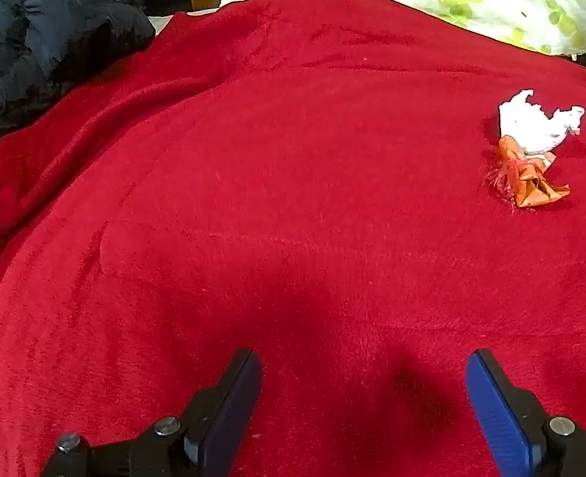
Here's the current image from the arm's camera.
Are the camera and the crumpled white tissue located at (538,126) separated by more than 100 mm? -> Yes
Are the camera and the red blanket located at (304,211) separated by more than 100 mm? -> Yes
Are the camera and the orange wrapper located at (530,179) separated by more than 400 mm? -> No
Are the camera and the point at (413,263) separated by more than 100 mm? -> Yes
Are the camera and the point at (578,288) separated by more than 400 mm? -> No
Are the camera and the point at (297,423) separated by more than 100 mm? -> Yes
